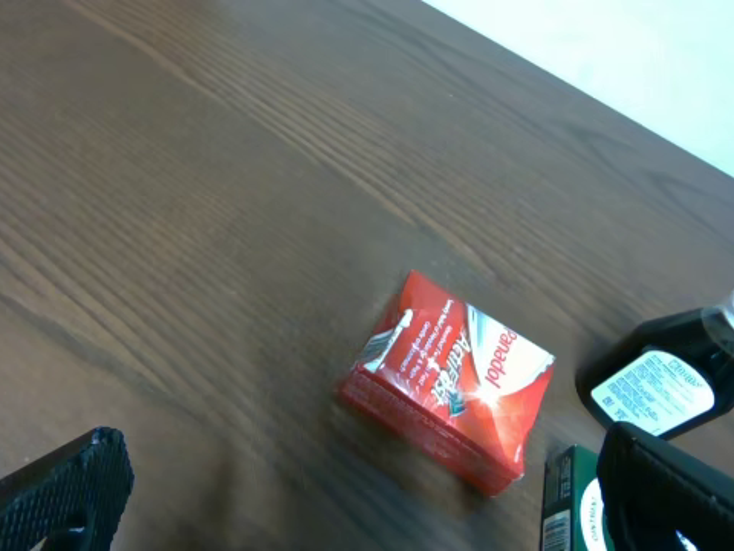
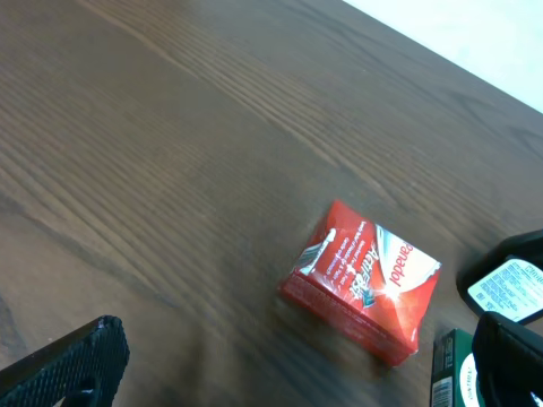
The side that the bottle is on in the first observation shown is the right.
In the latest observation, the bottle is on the right.
